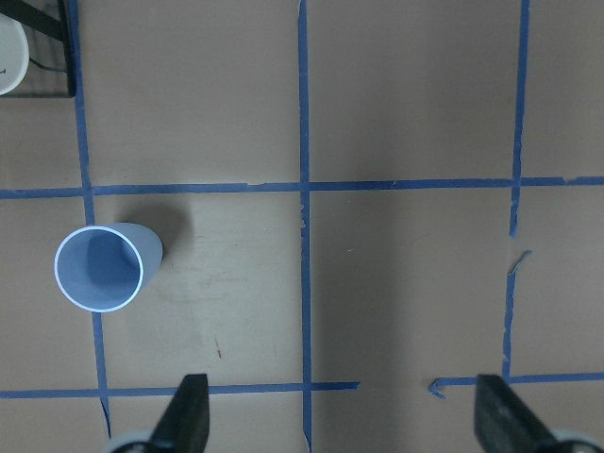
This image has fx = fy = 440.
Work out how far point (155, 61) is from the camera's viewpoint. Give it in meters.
0.469 meters from the camera.
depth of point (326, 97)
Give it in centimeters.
Roughly 48.1 centimeters.
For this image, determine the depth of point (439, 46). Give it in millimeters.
Around 477 millimeters.
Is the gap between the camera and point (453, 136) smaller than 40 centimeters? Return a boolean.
false
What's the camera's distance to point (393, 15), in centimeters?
Approximately 47.1 centimeters.
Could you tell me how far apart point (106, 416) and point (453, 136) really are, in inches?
It's about 20.6 inches.
